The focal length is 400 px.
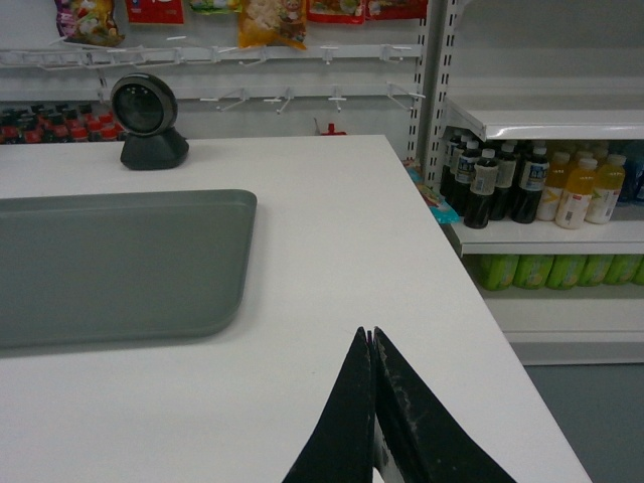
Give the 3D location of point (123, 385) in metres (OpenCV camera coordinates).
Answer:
(-0.144, 0.096, 0.280)

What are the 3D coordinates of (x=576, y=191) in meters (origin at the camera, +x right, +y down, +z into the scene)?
(0.649, -0.151, 1.052)

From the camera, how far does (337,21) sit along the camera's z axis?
105.1cm

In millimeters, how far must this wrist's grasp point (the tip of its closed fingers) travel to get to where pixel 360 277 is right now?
289

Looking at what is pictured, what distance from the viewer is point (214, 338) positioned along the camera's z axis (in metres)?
0.317

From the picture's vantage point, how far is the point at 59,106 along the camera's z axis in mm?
1147

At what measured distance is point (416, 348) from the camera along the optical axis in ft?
1.017

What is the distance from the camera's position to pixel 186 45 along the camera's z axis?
1087mm

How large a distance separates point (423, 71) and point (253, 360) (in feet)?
3.617

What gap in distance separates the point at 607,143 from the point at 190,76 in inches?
48.47

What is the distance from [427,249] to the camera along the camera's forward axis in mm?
434

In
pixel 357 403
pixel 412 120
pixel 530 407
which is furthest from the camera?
pixel 412 120

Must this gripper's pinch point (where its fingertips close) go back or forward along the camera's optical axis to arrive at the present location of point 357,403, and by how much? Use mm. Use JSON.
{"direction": "back", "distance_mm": 28}

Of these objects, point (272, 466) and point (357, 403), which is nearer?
point (357, 403)

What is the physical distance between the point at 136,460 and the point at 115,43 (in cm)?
114.2

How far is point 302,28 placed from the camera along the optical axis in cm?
103.2

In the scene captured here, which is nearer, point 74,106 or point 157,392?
point 157,392

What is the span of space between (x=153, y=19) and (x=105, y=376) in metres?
1.049

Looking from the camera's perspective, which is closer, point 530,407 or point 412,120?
point 530,407

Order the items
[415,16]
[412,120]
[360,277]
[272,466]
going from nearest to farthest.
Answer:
[272,466], [360,277], [415,16], [412,120]

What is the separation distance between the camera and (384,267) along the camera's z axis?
0.403 m

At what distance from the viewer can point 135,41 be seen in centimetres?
107.1

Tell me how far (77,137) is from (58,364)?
823mm

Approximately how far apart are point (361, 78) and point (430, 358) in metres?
1.029

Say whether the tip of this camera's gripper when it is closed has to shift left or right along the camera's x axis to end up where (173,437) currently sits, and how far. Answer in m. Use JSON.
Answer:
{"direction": "left", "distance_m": 0.105}

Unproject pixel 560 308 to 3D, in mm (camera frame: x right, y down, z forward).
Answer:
(708, 182, 1221)

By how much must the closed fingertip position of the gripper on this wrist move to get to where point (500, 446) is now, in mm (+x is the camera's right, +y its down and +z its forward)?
(95, 97, 141)
